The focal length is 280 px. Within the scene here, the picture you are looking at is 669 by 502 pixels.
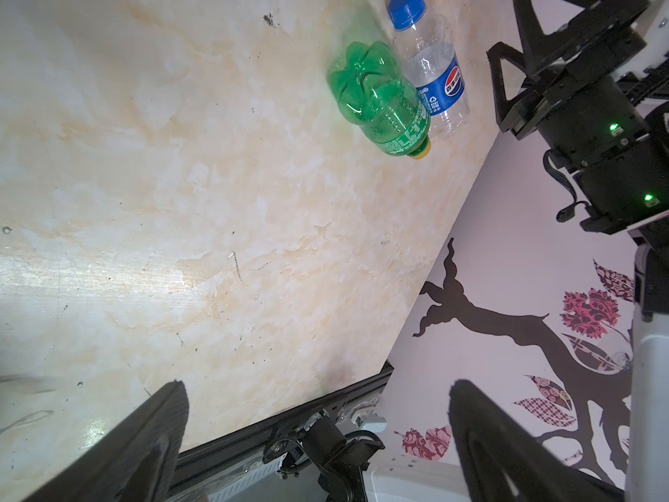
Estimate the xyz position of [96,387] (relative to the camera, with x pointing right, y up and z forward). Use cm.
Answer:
(-19.2, -10.3, 21.7)

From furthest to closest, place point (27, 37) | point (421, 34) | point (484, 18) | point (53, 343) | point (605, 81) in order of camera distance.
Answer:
point (484, 18) → point (421, 34) → point (605, 81) → point (53, 343) → point (27, 37)

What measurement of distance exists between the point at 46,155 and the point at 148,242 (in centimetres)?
7.5

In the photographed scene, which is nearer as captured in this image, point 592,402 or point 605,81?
point 605,81

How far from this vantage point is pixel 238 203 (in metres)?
0.241

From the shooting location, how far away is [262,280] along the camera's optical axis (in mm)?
300

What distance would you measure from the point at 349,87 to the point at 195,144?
14.5cm

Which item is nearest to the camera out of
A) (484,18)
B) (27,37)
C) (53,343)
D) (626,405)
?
(27,37)

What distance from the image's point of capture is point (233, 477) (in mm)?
413

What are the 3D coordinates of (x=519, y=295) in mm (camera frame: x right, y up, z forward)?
(392, -89, 633)

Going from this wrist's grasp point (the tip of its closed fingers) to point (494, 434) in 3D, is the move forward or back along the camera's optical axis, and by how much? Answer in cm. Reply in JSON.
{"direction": "back", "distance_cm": 2.2}

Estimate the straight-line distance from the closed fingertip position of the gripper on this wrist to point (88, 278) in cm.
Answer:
18.6

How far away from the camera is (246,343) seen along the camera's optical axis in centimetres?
32.3

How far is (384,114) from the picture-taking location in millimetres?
259

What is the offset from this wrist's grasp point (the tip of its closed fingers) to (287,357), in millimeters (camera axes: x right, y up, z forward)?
(-60, -92, 301)

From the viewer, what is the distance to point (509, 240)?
0.653m

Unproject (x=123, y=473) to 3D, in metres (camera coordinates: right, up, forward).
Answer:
(-0.052, -0.051, 0.067)

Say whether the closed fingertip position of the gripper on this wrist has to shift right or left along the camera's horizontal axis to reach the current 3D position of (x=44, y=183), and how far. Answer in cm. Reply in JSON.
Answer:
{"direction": "left", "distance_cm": 15.8}

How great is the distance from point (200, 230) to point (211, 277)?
0.048 meters

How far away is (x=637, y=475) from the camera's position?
251 mm

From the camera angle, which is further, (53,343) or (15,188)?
(53,343)

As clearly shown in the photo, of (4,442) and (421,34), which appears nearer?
(4,442)

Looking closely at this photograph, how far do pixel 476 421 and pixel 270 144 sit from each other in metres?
0.227

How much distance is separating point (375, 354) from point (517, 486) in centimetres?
59.1

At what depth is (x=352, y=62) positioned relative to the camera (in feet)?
0.835

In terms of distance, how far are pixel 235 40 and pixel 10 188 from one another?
0.158 metres

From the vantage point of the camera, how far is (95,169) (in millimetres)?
160
